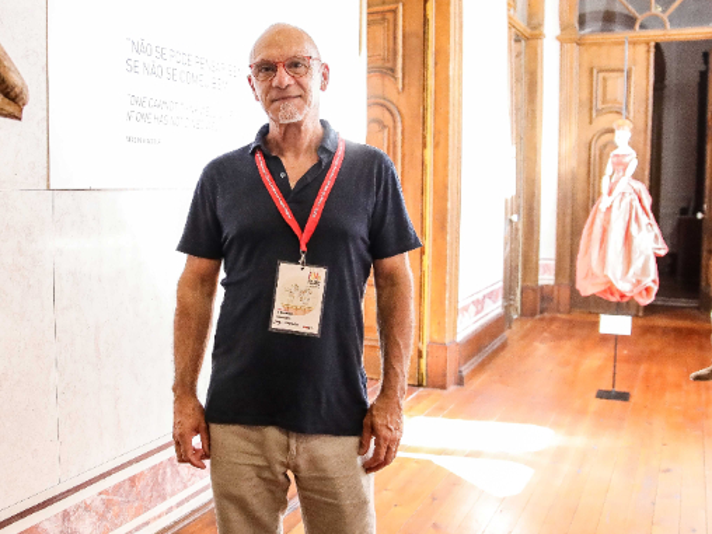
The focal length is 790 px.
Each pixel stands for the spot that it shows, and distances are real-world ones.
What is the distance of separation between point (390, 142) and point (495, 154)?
1425 mm

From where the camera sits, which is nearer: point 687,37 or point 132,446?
point 132,446

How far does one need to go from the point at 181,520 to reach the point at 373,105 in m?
3.53

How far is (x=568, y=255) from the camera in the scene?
8.29 m

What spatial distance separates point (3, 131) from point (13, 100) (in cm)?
54

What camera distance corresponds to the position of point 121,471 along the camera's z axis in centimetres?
222

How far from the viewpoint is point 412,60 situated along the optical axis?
5221 millimetres

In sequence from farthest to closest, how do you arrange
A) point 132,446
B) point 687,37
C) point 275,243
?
point 687,37
point 132,446
point 275,243

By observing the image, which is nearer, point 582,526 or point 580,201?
point 582,526

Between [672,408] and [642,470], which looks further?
[672,408]

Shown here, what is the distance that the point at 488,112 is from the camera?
620 cm

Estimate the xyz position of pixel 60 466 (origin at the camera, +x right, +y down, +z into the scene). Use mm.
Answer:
(-765, 516, 1990)

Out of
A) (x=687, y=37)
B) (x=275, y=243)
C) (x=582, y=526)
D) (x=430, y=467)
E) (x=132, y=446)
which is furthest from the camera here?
(x=687, y=37)

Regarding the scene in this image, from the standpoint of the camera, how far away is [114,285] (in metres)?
2.17

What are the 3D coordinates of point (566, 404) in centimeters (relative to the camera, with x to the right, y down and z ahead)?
(128, 84, 501)

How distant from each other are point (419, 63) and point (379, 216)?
3.71 m

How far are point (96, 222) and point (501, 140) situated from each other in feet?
16.4

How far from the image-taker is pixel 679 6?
25.5ft

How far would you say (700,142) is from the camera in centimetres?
939

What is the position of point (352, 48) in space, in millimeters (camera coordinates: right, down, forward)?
(-20, -1003, 3618)

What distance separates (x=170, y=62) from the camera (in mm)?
2341

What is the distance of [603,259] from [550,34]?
3.16 m

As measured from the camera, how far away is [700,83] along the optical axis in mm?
9489
